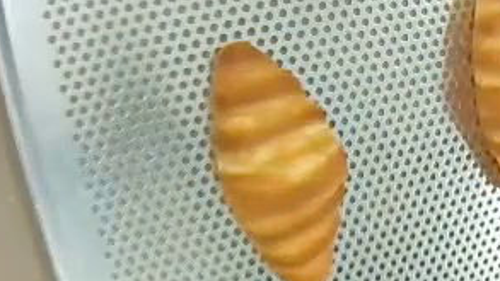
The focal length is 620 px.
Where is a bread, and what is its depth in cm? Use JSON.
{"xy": [280, 159], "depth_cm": 31.6}
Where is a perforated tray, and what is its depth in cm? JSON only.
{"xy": [110, 24], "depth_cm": 32.6}
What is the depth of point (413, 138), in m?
0.380
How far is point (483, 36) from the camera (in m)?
0.351
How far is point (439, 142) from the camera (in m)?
0.385
